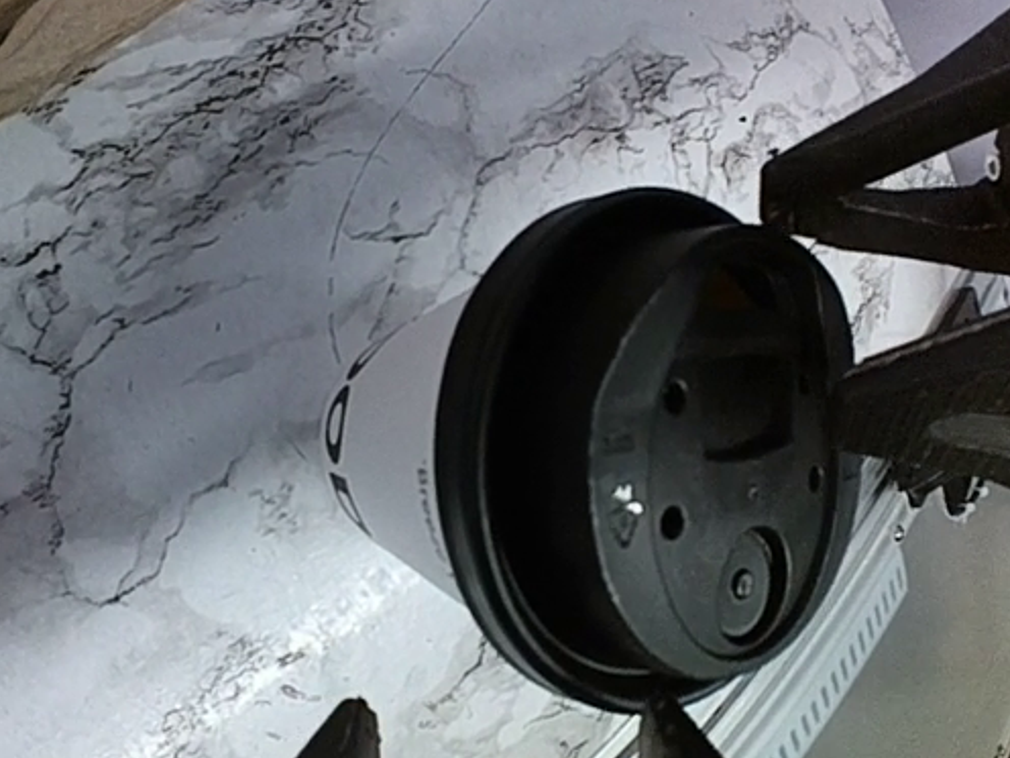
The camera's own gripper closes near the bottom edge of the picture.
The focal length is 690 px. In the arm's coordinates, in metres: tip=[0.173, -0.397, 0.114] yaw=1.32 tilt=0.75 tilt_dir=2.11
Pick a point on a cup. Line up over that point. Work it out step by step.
Cup: at (591, 447)
Spot straight below the gripper: (304, 587)
Gap right in the image ~ 0.000 m
Gap up in the image ~ 0.042 m
Image right, in the arm's axes = (cos(yaw), sin(yaw)) = (cos(1.32), sin(1.32)) = (0.248, 0.969)
Image up, in the arm's axes = (-sin(yaw), cos(yaw)) = (-0.969, 0.248)
Move = gap right * image right + gap up * image up = 0.000 * (0.248, 0.969) + 0.042 * (-0.969, 0.248) = (-0.041, 0.010) m
New position = tip + move = (0.173, -0.397) + (-0.041, 0.010) = (0.132, -0.387) m
Length of the move = sqrt((-0.041)**2 + 0.010**2) = 0.042 m
Lined up already (within 0.02 m)? 0.042 >= 0.02, so no
